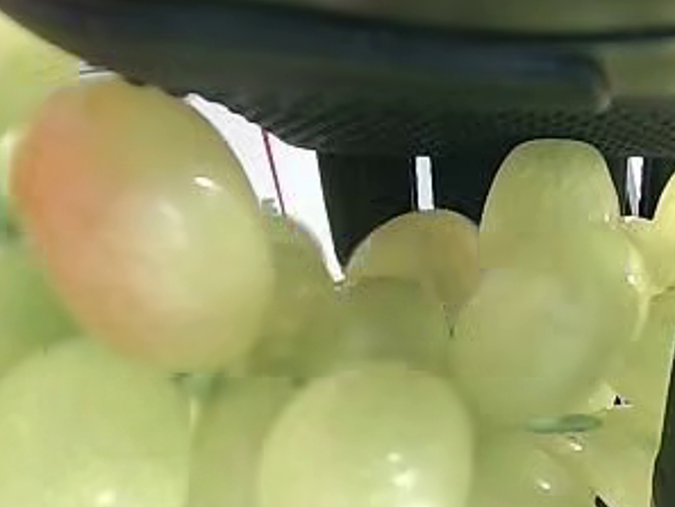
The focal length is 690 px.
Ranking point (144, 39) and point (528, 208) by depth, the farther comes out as point (528, 208).
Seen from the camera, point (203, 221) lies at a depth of 7.8 centimetres.
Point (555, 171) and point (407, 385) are 3.6 centimetres apart.
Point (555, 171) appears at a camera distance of 9.2 centimetres.
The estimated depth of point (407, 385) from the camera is 7.8 centimetres.
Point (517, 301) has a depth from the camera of 8.1 centimetres.
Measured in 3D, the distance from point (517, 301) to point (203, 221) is 3.6 centimetres.
